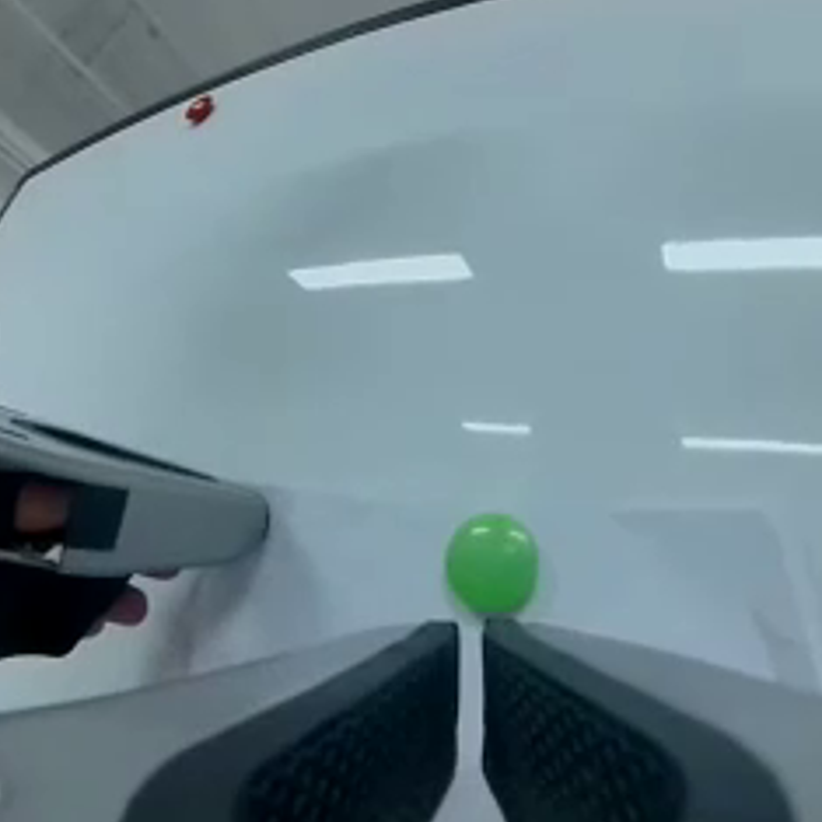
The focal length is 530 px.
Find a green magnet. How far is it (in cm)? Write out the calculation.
Location: (487, 568)
Endpoints: (445, 564), (536, 564)
Apparent size = 536 − 445 = 91 px
True size ≈ 2.8 cm
Depth = focal length × true size ÷ apparent size = 530 × 2.8 ÷ 91 = 16.3 cm
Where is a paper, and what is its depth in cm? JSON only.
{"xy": [715, 592], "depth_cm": 12.9}
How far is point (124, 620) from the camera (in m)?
0.16
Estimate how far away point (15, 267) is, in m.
0.45
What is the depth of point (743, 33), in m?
0.22
